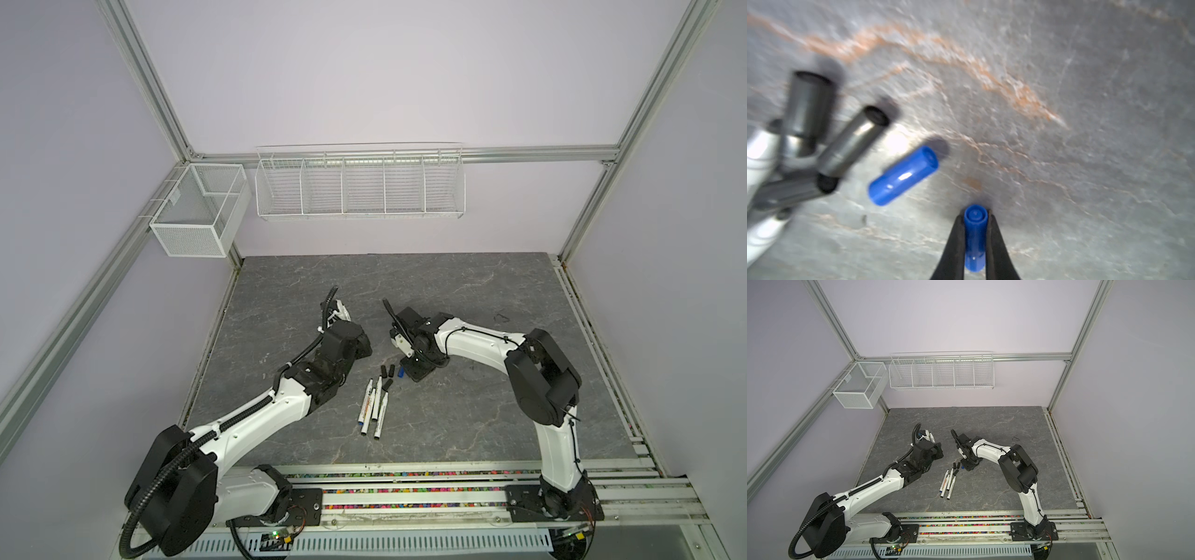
Guess how far the loose blue cap at pixel (903, 175) is from the lens. Answer in millimeters. Reply in plain English.
The image puts the loose blue cap at pixel (903, 175) at a depth of 74 mm.
Tell me the distance from the camera to the spot at (946, 229). Answer in millimeters. Reply in plain English.
From the viewpoint of this photo, the spot at (946, 229) is 98 mm away.
What's farther from the viewpoint: the spot at (849, 239) or the spot at (871, 34)? Reply in plain English.
From the camera's viewpoint, the farther of the spot at (849, 239) and the spot at (871, 34) is the spot at (849, 239).
Give me the depth of the spot at (1140, 50). Answer in millimeters. Reply in plain English.
From the lens, the spot at (1140, 50) is about 68 mm away.
Guess how far the spot at (810, 225) is from the lens. Answer in millimeters. Reply in plain English.
In camera coordinates, the spot at (810, 225) has a depth of 96 mm.
The spot at (1118, 248) — depth? Answer in millimeters. Reply in plain English.
The spot at (1118, 248) lies at roughly 105 mm from the camera.
So how far away from us is the spot at (929, 270) in this picture? Answer in millimeters. Reply in plain English.
The camera depth at the spot at (929, 270) is 110 mm.
